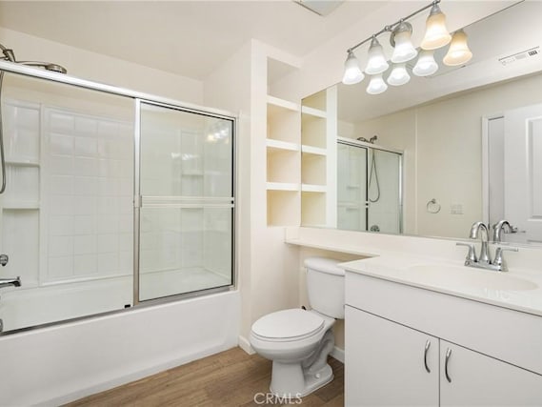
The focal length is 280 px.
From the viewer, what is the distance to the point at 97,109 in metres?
2.42

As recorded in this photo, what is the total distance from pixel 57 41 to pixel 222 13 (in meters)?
1.37

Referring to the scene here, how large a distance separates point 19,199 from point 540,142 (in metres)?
3.25

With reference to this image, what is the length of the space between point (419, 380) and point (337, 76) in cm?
195

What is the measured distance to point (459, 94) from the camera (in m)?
1.48

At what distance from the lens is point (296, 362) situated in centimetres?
166

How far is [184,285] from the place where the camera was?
218 centimetres

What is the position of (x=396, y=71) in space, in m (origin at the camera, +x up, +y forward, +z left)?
(0.83, 1.73, -0.79)

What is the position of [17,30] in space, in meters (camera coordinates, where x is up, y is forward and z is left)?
(1.26, 2.03, 1.85)

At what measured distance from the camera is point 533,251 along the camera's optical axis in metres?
1.21

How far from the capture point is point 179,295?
204cm

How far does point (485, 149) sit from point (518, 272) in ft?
1.98

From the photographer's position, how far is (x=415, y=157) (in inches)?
65.7

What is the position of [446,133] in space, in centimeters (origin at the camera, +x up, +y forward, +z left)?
(39, 154, -98)

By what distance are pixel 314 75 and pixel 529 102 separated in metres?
1.45

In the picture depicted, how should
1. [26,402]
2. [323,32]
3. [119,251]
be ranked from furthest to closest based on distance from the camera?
1. [119,251]
2. [323,32]
3. [26,402]

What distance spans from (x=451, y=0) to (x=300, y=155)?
136cm

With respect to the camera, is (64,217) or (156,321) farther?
(64,217)

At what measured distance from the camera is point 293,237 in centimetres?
236

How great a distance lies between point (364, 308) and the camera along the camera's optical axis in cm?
130

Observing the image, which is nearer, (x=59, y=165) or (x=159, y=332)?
(x=159, y=332)

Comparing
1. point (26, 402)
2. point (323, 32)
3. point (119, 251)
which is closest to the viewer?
point (26, 402)
